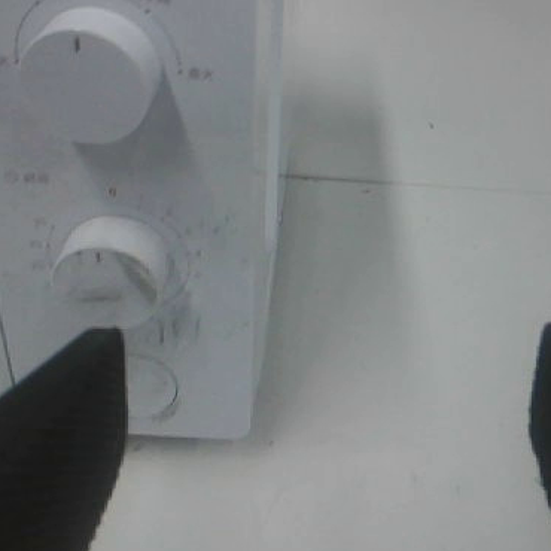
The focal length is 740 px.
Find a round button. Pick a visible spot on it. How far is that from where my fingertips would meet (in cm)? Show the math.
Where the fingertips would meet: pixel (331, 379), depth: about 12.0 cm
Round button: pixel (90, 69), depth: about 20.9 cm
Ahead = object depth - fingertip depth = 20.9 - 12.0 = 8.9 cm
Right of the fingertips: about -6.7 cm
Down from the fingertips: about -6.4 cm
Straight-line distance = sqrt(ahead^2 + right^2 + down^2) = sqrt(8.9^2 + (-6.7)^2 + (-6.4)^2) = 12.8 cm
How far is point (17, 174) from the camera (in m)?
0.246
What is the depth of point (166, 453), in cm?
32.5
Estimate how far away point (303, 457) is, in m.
0.328
